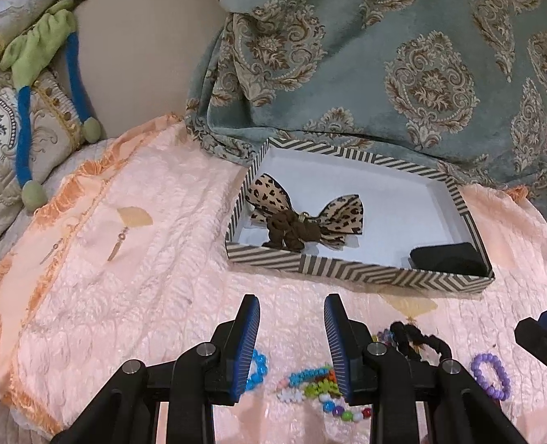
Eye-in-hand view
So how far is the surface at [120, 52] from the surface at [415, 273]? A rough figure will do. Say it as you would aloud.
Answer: seventy-five centimetres
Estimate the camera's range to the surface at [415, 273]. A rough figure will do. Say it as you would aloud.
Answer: twenty-three centimetres
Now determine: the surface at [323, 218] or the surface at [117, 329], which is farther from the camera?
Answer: the surface at [323, 218]
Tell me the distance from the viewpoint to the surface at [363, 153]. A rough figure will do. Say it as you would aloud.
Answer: thirty-eight centimetres
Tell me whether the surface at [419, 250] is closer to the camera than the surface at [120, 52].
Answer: yes
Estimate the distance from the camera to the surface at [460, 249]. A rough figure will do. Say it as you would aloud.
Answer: twenty-five centimetres
